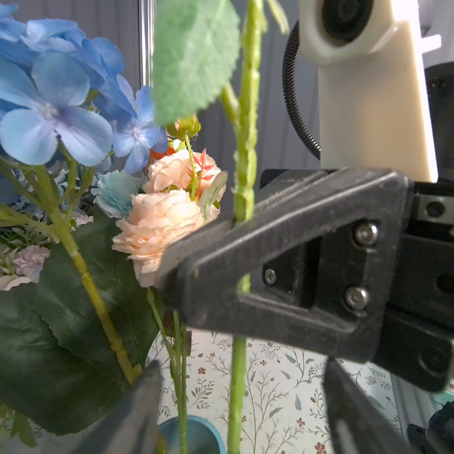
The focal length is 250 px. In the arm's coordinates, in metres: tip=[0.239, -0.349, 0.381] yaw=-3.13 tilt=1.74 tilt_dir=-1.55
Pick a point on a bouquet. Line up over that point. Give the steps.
Bouquet: at (25, 233)
Spot straight below the gripper: (240, 370)
Error right in the picture ≈ -0.208 m
Error up in the picture ≈ 0.156 m
Picture right, in the arm's axes = (cos(yaw), sin(yaw)) = (cos(-3.13), sin(-3.13)) = (-1.000, -0.012)
Picture up, in the arm's axes = (-sin(yaw), cos(yaw)) = (0.012, -1.000)
Move = error right * picture right + error up * picture up = -0.208 * (-1.000, -0.012) + 0.156 * (0.012, -1.000) = (0.210, -0.154) m
New position = tip + move = (0.239, -0.349) + (0.210, -0.154) = (0.449, -0.503) m
Distance to move = sqrt(0.210^2 + (-0.154)^2) = 0.260 m
Lined up already (within 0.02 m)? 0.260 >= 0.02, so no
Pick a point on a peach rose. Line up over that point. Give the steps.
Peach rose: at (163, 216)
Spot straight below the gripper: (240, 370)
Error right in the picture ≈ -0.055 m
Error up in the picture ≈ 0.094 m
Picture right, in the arm's axes = (cos(yaw), sin(yaw)) = (cos(-3.13), sin(-3.13)) = (-1.000, -0.012)
Picture up, in the arm's axes = (-sin(yaw), cos(yaw)) = (0.012, -1.000)
Move = error right * picture right + error up * picture up = -0.055 * (-1.000, -0.012) + 0.094 * (0.012, -1.000) = (0.056, -0.093) m
New position = tip + move = (0.239, -0.349) + (0.056, -0.093) = (0.295, -0.442) m
Distance to move = sqrt(0.056^2 + (-0.093)^2) = 0.109 m
Lined up already (within 0.02 m)? 0.109 >= 0.02, so no
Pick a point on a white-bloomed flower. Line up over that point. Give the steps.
White-bloomed flower: at (30, 259)
Spot straight below the gripper: (240, 370)
Error right in the picture ≈ -0.195 m
Error up in the picture ≈ 0.142 m
Picture right, in the arm's axes = (cos(yaw), sin(yaw)) = (cos(-3.13), sin(-3.13)) = (-1.000, -0.012)
Picture up, in the arm's axes = (-sin(yaw), cos(yaw)) = (0.012, -1.000)
Move = error right * picture right + error up * picture up = -0.195 * (-1.000, -0.012) + 0.142 * (0.012, -1.000) = (0.197, -0.140) m
New position = tip + move = (0.239, -0.349) + (0.197, -0.140) = (0.436, -0.489) m
Distance to move = sqrt(0.197^2 + (-0.140)^2) = 0.242 m
Lined up already (within 0.02 m)? 0.242 >= 0.02, so no
